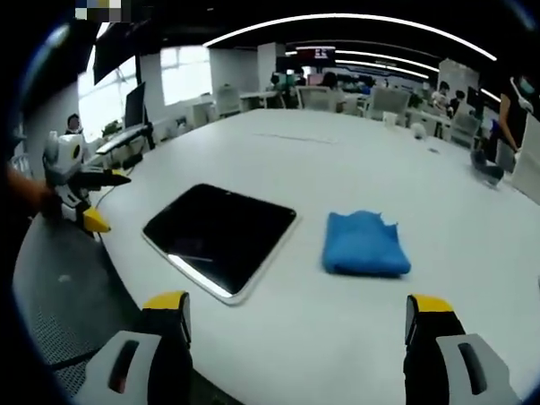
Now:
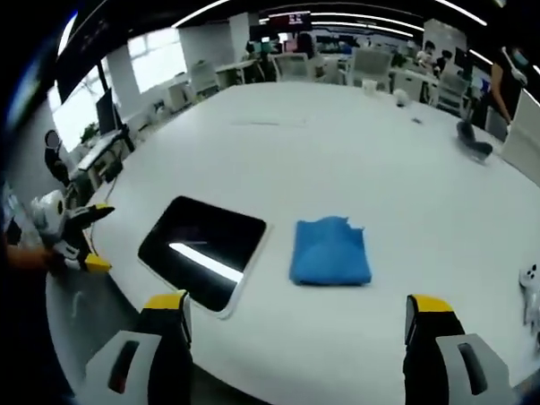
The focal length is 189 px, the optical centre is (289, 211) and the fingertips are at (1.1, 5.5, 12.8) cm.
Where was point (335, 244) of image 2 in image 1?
[369, 235]
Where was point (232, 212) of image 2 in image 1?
[259, 201]
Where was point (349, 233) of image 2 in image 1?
[383, 227]
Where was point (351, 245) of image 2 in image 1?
[386, 237]
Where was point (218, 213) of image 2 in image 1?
[243, 201]
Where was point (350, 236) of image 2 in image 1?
[384, 229]
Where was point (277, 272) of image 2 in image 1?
[303, 260]
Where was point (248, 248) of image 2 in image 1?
[274, 234]
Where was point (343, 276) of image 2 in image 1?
[380, 263]
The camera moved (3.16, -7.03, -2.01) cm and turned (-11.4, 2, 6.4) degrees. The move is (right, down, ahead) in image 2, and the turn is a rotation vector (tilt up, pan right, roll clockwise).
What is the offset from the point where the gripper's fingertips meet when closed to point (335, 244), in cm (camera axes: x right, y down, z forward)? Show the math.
Match in image 1: (369, 235)
Lens distortion: small
Without the rotation = (369, 235) rotated by (11.4, -2, -6.4) degrees = (361, 189)
Disparity in y = 189 - 244 = -55 px
Pixels from centre = 189 - 211 = -22 px
Depth = (focal length × move down - pixels from centre × move ahead) / disparity = (189 × (-7.03) - (-22) × (-2.01)) / (-55) = (-1328.67 - 44.22) / (-55) = -1372.89 / (-55) = 25.0 cm
Right of the camera ≈ 6.2 cm
Down from the camera ≈ 4.5 cm
From the fingertips = (right, down, depth) - fingertips = (6.2, 4.5, 25.0) - (1.1, 5.5, 12.8) = (5.1, -1.0, 12.2) cm
Between the fingers? no
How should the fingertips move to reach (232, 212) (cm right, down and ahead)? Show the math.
Match in image 1: (259, 201)
Lens distortion: small
Without the rotation = (259, 201) rotated by (11.4, -2, -6.4) degrees = (248, 166)
Disparity in y = 166 - 212 = -46 px
Pixels from centre = 166 - 211 = -45 px
Depth = (focal length × move down - pixels from centre × move ahead) / disparity = (189 × (-7.03) - (-45) × (-2.01)) / (-46) = (-1328.67 - 90.45) / (-46) = -1419.12 / (-46) = 30.9 cm
Right of the camera ≈ -9.7 cm
Down from the camera ≈ 0.2 cm
From the fingertips = (right, down, depth) - fingertips = (-9.7, 0.2, 30.9) - (1.1, 5.5, 12.8) = (-10.8, -5.3, 18.1) cm
Between the fingers? no
